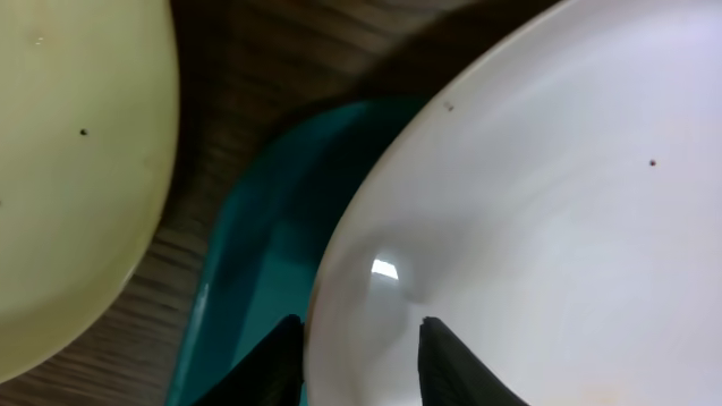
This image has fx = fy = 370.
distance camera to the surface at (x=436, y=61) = 10.0cm
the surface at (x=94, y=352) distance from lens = 12.2cm
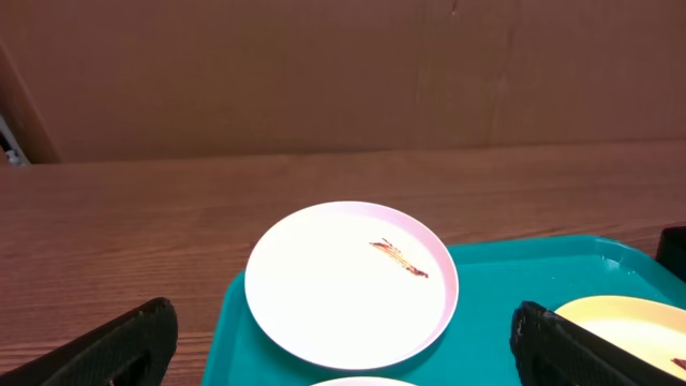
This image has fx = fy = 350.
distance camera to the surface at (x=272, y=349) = 27.0cm
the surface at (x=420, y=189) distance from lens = 50.0cm
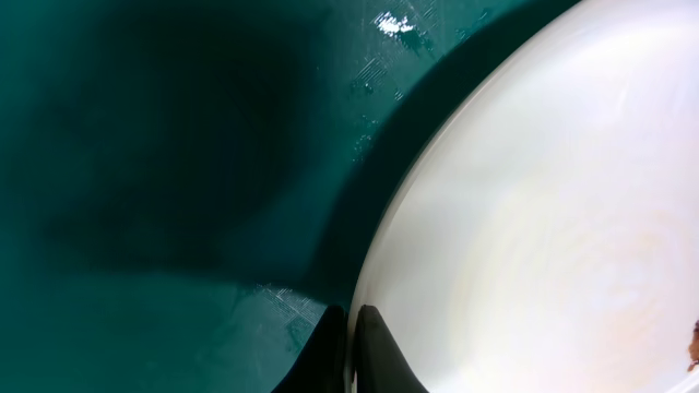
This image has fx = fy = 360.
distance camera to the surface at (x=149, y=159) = 8.2cm
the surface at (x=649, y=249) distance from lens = 11.3cm
